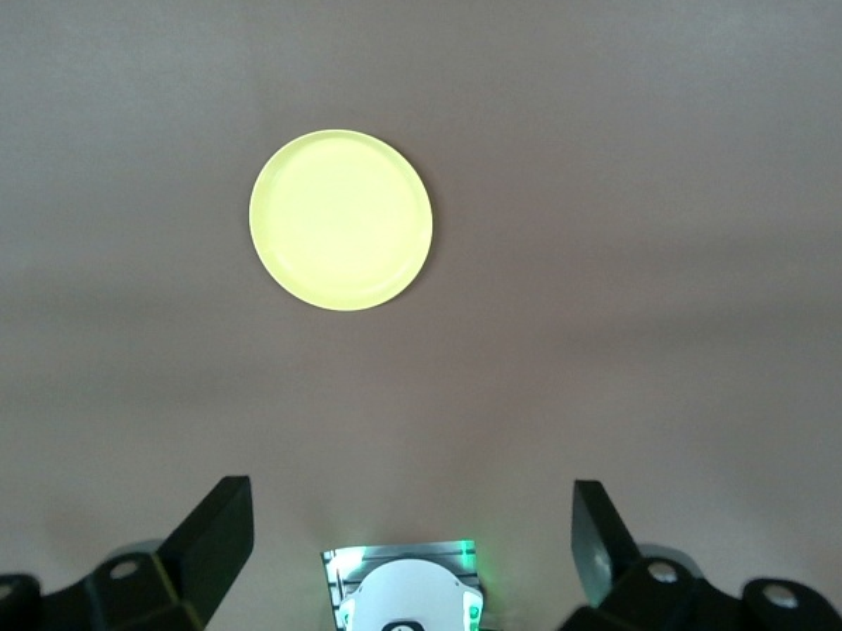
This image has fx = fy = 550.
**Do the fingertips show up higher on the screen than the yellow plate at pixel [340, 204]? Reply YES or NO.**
NO.

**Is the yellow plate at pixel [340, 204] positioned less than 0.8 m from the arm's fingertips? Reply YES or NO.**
YES.

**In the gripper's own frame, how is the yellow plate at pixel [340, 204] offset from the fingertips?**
0.103 m to the left, 0.106 m up, 0.414 m forward.

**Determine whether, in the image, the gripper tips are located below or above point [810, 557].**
Above.

